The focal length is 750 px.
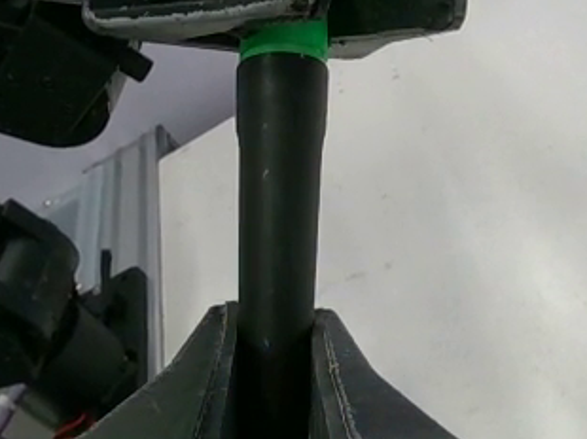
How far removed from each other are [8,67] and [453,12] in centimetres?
21.1

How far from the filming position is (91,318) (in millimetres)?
487

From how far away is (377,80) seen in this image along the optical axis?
0.605 m

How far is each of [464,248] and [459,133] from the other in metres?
0.103

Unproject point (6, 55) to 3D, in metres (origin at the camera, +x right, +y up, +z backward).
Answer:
(-0.105, 0.060, -0.269)

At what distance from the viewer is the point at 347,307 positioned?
1.519ft

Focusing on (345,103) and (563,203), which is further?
(345,103)

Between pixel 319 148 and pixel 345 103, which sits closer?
pixel 319 148

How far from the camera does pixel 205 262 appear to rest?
56.6cm

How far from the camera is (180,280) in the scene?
0.567 metres

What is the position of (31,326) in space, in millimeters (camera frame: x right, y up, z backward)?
(-149, -61, -422)

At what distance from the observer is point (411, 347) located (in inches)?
16.48

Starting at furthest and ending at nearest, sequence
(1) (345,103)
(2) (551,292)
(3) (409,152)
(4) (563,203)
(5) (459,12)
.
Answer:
(1) (345,103) → (3) (409,152) → (4) (563,203) → (2) (551,292) → (5) (459,12)

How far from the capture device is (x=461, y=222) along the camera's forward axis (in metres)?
0.460

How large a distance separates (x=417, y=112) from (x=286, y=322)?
0.446 metres

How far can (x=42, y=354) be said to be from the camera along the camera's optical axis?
43.9cm

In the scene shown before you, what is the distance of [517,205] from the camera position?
0.446 metres

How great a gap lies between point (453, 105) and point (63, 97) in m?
0.328

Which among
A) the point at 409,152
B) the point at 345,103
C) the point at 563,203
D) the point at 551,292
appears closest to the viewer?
the point at 551,292

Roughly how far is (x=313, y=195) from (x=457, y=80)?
17.73 inches

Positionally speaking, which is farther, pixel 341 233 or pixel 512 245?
pixel 341 233

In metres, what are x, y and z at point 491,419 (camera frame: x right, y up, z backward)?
(0.097, -0.097, -0.367)

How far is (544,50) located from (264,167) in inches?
17.79
